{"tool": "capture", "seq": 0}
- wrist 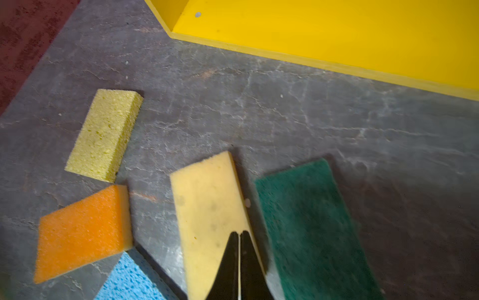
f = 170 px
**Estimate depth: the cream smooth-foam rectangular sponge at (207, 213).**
about 6.5 inches

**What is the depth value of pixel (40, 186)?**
about 10.0 inches

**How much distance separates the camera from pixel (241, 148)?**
about 7.7 inches

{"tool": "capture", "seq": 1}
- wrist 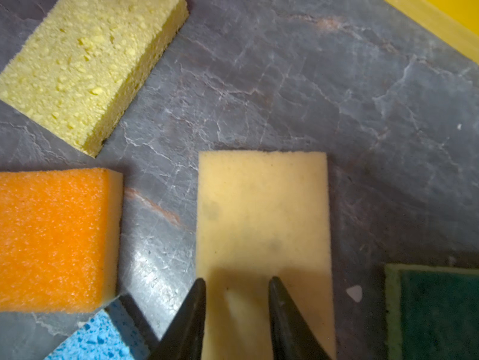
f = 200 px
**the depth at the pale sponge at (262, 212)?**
about 4.0 inches

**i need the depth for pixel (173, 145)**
about 5.2 inches

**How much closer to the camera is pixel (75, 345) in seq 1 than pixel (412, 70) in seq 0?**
2.3 inches

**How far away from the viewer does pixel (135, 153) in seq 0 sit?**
about 9.0 inches

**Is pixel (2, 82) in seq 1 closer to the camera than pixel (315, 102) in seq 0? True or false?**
true

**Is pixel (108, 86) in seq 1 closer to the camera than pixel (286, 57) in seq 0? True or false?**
true

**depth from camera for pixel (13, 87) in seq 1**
about 4.8 inches

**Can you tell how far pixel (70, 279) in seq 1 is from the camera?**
about 4.0 inches

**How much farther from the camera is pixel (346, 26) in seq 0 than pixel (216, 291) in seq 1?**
3.6 inches

